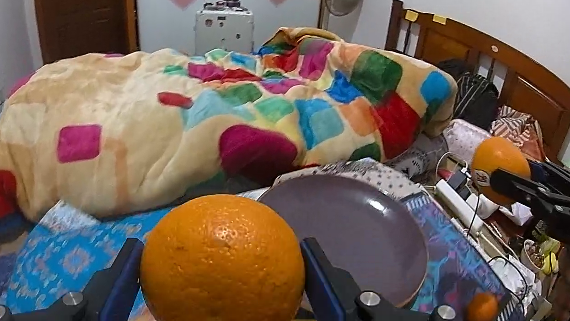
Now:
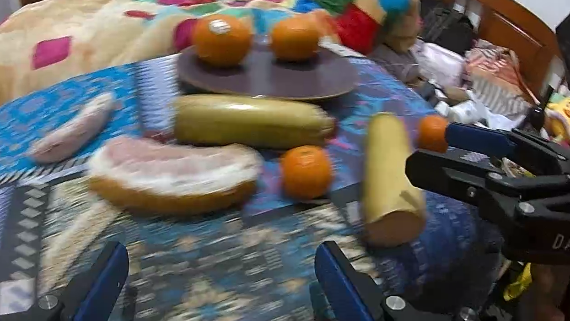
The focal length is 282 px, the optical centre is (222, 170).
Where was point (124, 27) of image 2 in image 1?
[160, 120]
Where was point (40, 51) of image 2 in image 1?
[66, 140]
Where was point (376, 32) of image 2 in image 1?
[416, 125]
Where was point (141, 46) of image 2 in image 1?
[184, 152]
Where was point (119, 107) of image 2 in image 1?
hidden
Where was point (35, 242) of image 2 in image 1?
out of view
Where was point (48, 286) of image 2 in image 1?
out of view
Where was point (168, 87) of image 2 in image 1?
hidden
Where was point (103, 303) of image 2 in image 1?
on the gripper
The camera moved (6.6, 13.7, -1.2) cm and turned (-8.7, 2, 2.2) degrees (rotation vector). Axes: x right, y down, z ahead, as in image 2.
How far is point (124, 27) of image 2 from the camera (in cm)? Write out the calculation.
In image 1: (160, 120)
Lens distortion: too large to triangulate
Depth ≈ 52.0 cm
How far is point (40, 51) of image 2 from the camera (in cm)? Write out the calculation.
In image 1: (66, 140)
Lens distortion: too large to triangulate
Depth ≈ 47.1 cm
